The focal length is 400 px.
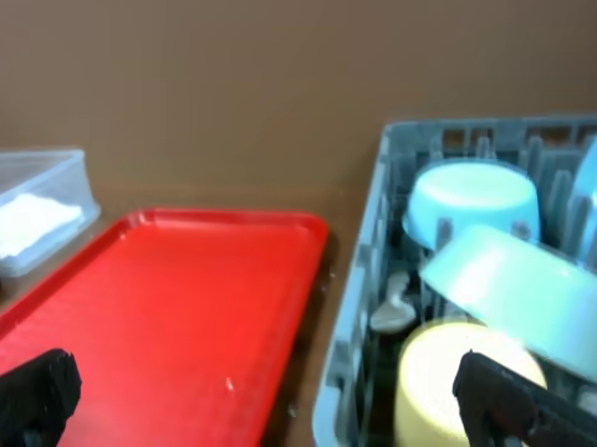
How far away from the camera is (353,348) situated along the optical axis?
0.717 ft

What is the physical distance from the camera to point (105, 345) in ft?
1.163

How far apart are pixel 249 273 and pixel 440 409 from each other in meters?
0.291

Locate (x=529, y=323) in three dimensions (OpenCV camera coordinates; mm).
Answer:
(119, 52, 219)

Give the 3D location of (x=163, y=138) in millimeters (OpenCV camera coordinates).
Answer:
(-225, -142, 655)

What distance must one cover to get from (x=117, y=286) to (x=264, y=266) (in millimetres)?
165

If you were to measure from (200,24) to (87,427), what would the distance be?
508 millimetres

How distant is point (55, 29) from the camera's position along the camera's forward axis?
0.602 metres

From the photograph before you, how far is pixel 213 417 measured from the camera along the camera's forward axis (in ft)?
0.929

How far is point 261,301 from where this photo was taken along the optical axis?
1.297ft

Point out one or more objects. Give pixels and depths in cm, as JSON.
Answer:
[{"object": "cup", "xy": [432, 379], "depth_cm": 18.0}]

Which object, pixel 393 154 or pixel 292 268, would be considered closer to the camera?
pixel 292 268

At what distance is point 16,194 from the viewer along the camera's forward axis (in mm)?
451

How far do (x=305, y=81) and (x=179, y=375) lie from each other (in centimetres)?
41.6

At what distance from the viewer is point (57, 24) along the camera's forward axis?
1.960ft

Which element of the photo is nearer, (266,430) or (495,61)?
(266,430)

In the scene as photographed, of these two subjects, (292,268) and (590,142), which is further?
(590,142)

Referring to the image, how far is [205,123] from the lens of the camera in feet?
2.050
